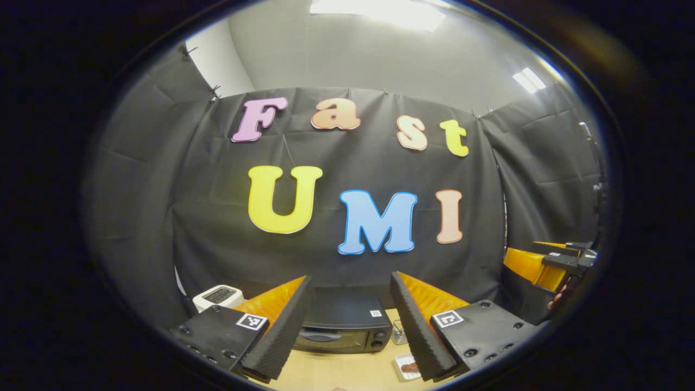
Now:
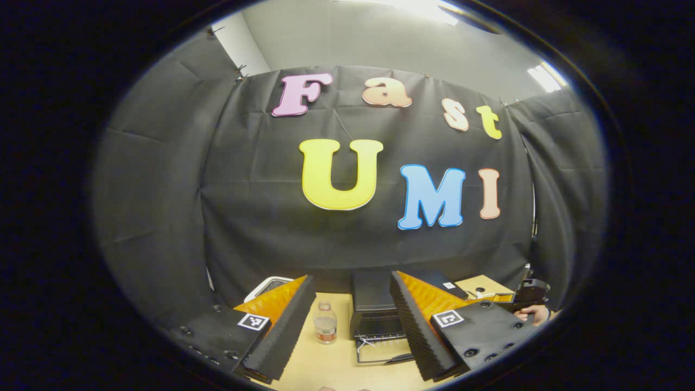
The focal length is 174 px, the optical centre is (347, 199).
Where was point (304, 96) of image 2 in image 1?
[259, 122]
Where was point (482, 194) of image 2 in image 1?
[440, 218]
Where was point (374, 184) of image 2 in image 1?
[311, 210]
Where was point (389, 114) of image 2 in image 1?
[335, 137]
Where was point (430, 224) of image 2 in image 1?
[374, 249]
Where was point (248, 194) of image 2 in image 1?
[208, 213]
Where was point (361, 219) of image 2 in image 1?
[304, 242]
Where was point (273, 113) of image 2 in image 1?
[232, 138]
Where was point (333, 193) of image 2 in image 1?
[273, 217]
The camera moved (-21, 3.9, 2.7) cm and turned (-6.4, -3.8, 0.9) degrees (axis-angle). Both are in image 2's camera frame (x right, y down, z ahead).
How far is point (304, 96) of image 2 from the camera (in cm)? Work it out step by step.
Same point in image 1: (259, 122)
Lens distortion: too large to triangulate
Depth ~ 71.9 cm
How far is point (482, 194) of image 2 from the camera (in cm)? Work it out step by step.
Same point in image 1: (440, 218)
Lens distortion: too large to triangulate
Depth ~ 74.0 cm
